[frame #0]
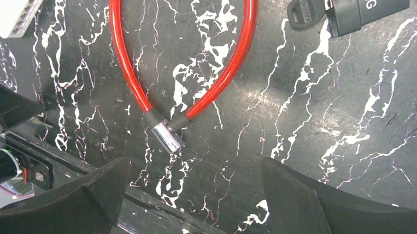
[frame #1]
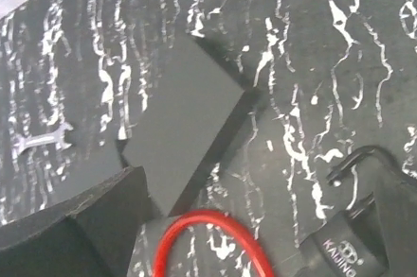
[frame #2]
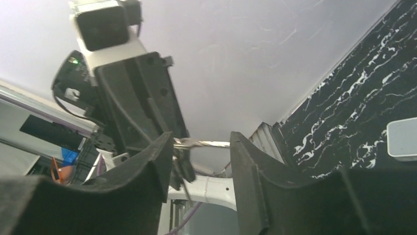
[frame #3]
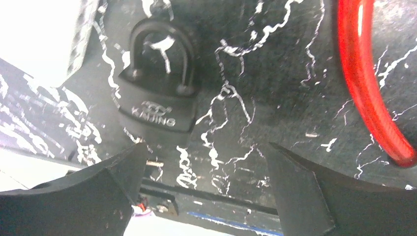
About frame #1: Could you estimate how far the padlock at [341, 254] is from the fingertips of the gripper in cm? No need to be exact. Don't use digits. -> Eighteen centimetres.
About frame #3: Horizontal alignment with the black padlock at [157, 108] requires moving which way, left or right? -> Left.
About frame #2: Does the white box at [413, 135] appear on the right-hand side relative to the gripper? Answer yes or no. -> Yes.
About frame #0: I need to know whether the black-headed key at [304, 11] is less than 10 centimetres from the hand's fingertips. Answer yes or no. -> No.
